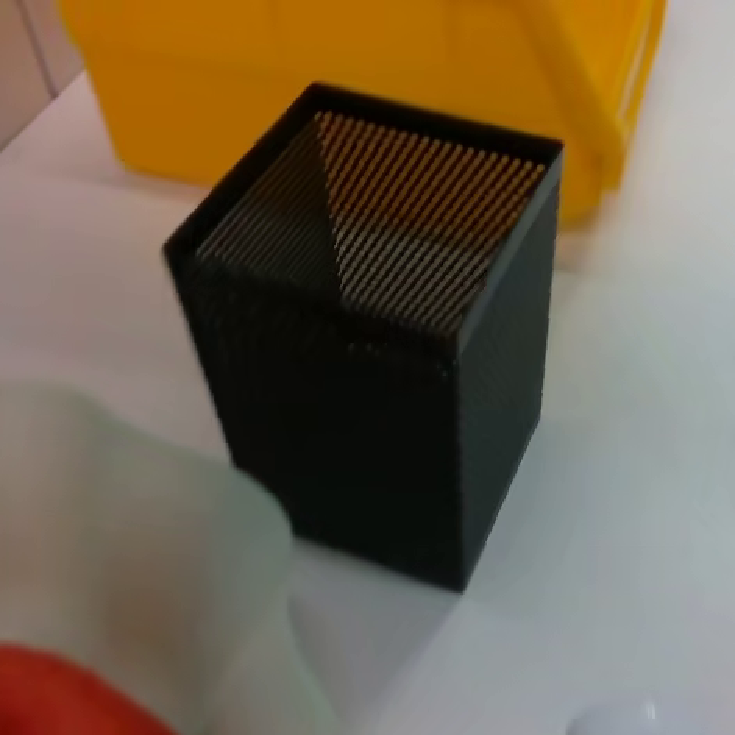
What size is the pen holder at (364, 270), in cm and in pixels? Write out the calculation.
True size ~ 12.7 cm
Opposite edges: (304, 535), (405, 109)
Apparent size = sqrt((405 - 304)**2 + (535 - 109)**2) = 438 px
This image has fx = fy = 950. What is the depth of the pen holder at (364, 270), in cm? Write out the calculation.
Depth = focal length * true size / apparent size = 950 * 12.7 / 438 = 27.5 cm
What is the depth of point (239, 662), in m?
0.215
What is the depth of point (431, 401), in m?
0.215
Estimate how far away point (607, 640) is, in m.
0.269
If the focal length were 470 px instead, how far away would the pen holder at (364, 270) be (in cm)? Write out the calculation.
Depth = focal length * true size / apparent size = 470 * 12.7 / 438 = 13.6 cm
